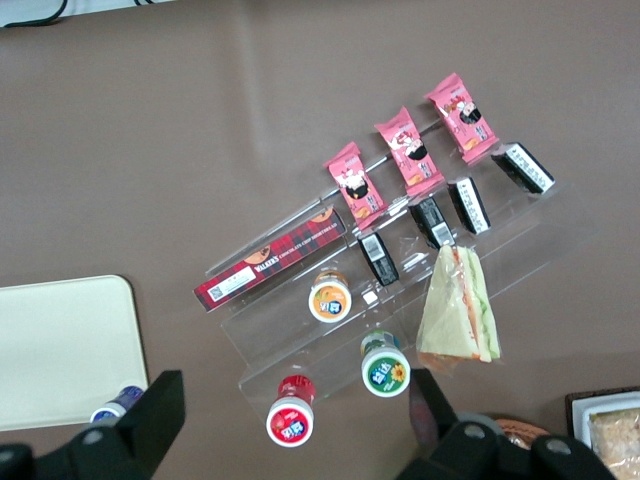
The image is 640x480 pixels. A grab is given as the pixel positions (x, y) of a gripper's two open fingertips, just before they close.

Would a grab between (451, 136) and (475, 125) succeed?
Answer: No

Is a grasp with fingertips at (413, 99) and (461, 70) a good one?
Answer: No

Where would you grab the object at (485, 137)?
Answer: [[436, 140], [484, 111]]

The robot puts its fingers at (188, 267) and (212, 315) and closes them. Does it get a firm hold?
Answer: No

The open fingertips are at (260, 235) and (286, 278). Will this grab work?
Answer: Yes

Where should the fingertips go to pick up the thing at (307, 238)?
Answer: [[261, 240], [283, 275]]

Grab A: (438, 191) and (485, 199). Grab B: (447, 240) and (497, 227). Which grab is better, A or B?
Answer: A

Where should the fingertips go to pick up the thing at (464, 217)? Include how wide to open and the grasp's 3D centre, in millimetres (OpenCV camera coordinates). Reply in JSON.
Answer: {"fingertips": [[461, 172], [473, 236]], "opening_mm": 89, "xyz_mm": [197, -49, 529]}

